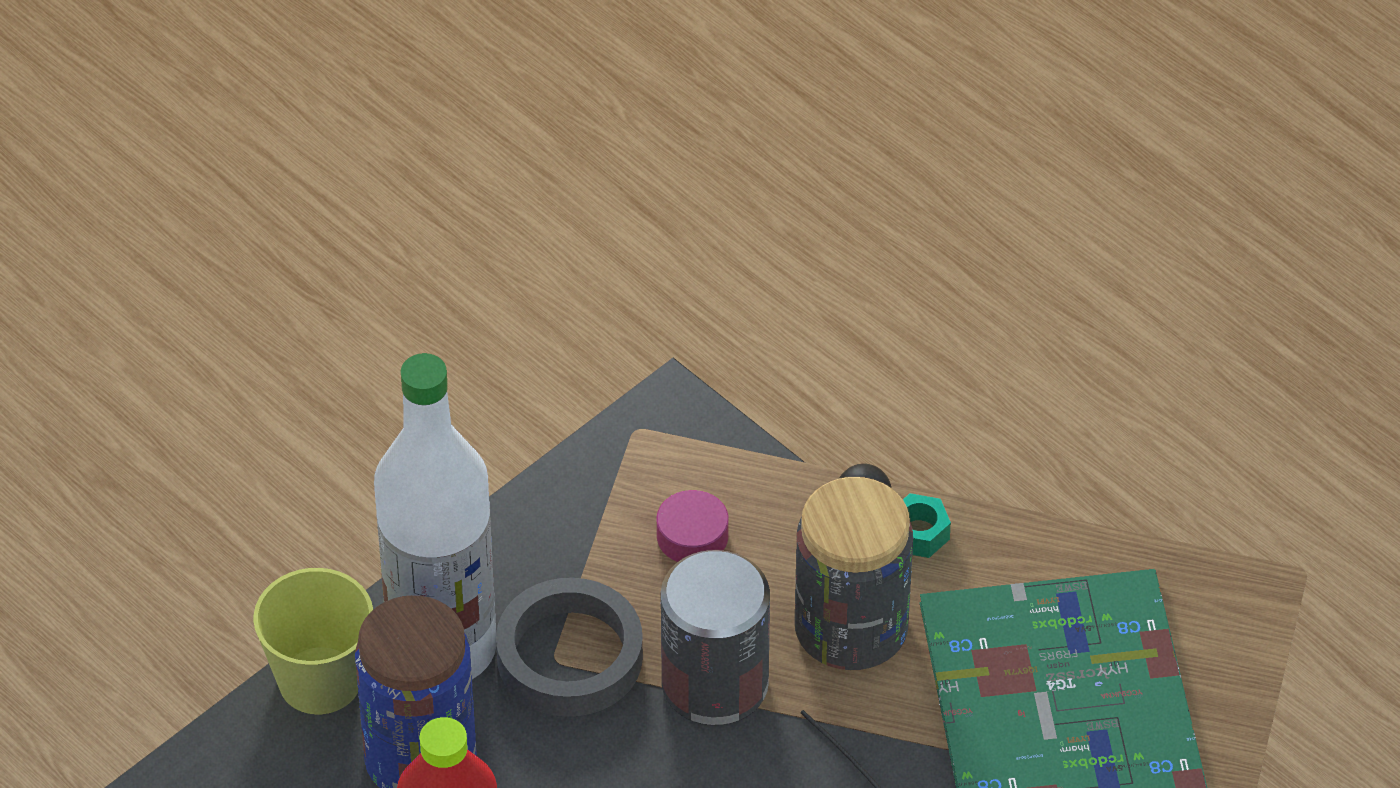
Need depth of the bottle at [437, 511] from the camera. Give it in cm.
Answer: Approximately 333 centimetres.
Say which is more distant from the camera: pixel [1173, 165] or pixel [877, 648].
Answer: Pixel [1173, 165].
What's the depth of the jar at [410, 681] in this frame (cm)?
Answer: Approximately 331 centimetres.
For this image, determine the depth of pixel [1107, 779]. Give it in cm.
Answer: Approximately 341 centimetres.
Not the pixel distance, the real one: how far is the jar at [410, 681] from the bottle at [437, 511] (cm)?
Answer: Approximately 11 centimetres.
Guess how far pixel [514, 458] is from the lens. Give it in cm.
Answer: Approximately 466 centimetres.
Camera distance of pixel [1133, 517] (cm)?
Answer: Approximately 461 centimetres.
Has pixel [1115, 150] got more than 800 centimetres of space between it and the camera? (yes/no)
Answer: No.
